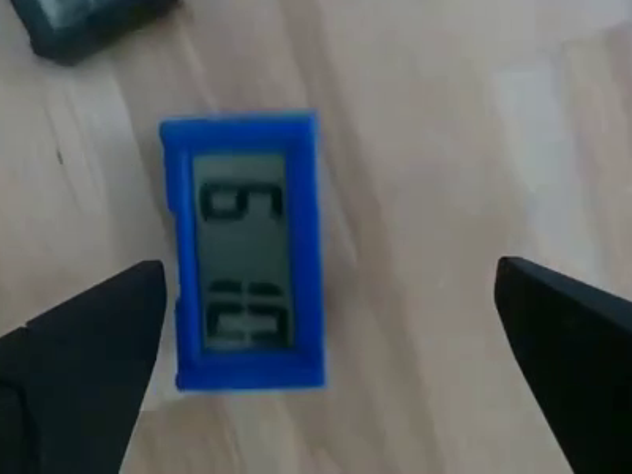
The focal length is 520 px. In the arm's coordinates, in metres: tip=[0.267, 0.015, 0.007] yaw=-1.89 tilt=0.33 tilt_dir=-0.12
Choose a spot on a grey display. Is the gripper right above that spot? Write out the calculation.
Grey display: at (244, 253)
Spot straight below the gripper: (341, 257)
Error right in the image ≈ -0.023 m
Error up in the image ≈ 0.003 m
Image right, in the arm's axes = (cos(yaw), sin(yaw)) = (cos(-1.89), sin(-1.89)) = (-0.314, -0.949)
Image up, in the arm's axes = (-sin(yaw), cos(yaw)) = (0.949, -0.314)
Move = error right · image right + error up · image up = -0.023 · (-0.314, -0.949) + 0.003 · (0.949, -0.314) = (0.010, 0.021) m
Goal = tip + move = (0.267, 0.015) + (0.010, 0.021) = (0.277, 0.036) m
Distance to move = √(0.010² + 0.021²) = 0.023 m
Lined up (within 0.02 m)? 0.023 ≥ 0.02, so no
